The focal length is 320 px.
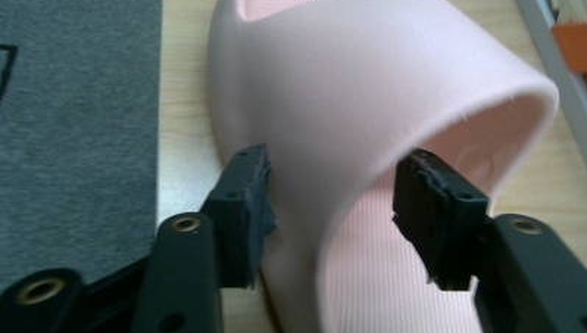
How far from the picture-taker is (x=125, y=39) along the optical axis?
86.6 cm

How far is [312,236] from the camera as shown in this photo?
3.57 inches

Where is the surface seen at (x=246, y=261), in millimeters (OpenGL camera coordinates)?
(-11, -23, -76)

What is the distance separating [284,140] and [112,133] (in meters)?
0.815

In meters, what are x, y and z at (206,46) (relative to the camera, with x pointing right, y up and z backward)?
(-0.042, 0.058, -0.156)

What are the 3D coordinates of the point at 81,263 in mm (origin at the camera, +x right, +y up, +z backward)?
(-452, -206, -686)

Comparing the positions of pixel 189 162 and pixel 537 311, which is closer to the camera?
pixel 537 311

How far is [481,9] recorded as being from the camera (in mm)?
227

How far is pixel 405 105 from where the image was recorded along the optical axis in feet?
0.277

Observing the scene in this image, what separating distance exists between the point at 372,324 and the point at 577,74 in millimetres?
224

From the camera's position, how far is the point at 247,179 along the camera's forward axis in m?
0.082

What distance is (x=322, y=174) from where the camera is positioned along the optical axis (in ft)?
0.290

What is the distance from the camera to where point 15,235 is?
675 mm

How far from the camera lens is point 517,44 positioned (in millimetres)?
225

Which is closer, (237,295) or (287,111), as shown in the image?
(287,111)

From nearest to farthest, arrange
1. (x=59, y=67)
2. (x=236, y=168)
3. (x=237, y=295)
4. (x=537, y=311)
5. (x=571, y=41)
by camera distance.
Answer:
(x=537, y=311) → (x=236, y=168) → (x=237, y=295) → (x=571, y=41) → (x=59, y=67)

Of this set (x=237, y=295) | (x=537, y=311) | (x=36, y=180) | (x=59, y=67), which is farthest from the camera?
(x=59, y=67)

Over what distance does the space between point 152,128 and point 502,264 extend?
854 millimetres

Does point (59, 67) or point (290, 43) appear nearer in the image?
point (290, 43)

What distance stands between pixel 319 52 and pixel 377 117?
0.098ft

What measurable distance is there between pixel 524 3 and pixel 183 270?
300 millimetres

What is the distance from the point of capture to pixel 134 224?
0.733 metres

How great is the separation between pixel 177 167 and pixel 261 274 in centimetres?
5.7
